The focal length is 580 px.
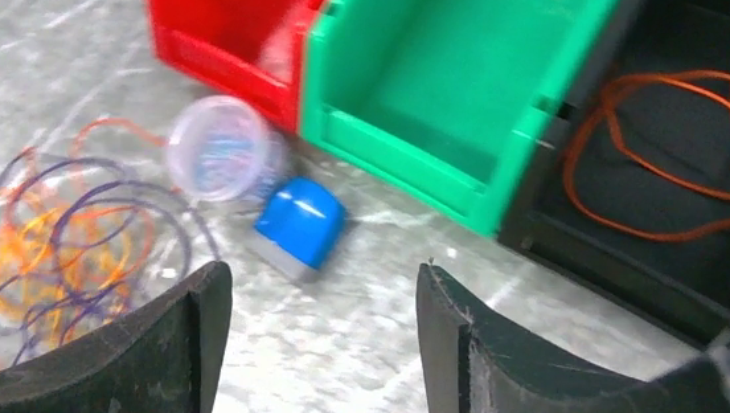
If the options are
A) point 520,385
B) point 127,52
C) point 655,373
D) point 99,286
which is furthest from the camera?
point 127,52

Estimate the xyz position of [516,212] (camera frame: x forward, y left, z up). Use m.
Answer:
(0.269, -0.070, -0.003)

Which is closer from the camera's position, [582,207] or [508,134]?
[582,207]

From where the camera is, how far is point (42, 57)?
429 mm

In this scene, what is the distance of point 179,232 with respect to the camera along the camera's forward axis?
36.6cm

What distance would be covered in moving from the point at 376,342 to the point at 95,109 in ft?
0.86

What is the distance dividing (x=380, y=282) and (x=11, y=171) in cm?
29.1

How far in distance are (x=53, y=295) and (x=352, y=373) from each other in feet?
0.70

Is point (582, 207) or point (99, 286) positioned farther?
point (99, 286)

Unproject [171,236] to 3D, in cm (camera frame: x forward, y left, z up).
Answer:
(36.7, 12.6, -1.9)

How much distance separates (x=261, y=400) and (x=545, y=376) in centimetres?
28.5

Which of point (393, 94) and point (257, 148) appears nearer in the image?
point (257, 148)

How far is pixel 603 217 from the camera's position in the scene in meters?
0.30

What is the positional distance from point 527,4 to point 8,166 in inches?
14.88

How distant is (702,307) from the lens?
24.8 centimetres

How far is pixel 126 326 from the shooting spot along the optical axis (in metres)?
0.10

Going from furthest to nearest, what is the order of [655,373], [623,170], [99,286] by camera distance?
[99,286]
[623,170]
[655,373]

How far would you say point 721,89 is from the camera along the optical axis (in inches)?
12.00

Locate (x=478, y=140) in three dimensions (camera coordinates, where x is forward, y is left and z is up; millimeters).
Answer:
(330, -64, 37)

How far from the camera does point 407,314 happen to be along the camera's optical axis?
1.051ft

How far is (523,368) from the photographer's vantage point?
7.7 cm

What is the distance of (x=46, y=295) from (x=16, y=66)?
0.18 meters

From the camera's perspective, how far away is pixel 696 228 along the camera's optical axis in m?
0.29
